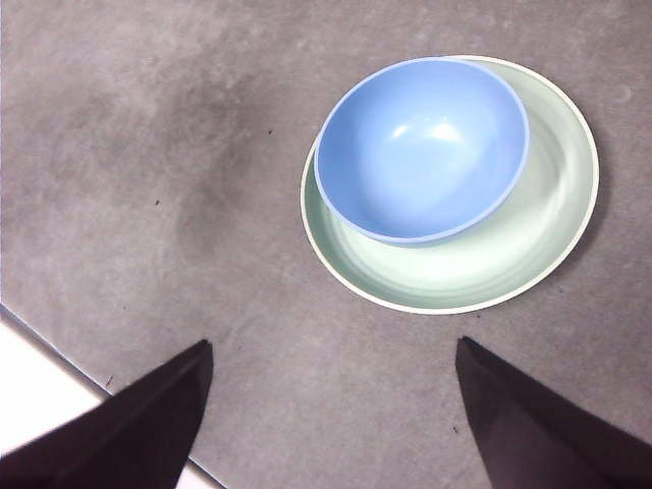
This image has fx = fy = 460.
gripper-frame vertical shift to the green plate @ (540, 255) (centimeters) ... 4.0 down
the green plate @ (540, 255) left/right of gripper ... right
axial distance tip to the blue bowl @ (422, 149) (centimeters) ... 25.3
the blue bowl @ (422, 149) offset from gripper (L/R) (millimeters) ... 68 right
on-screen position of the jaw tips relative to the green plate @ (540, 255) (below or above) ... below
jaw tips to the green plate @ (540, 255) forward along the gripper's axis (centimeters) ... 16.3
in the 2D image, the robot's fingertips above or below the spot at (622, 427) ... above
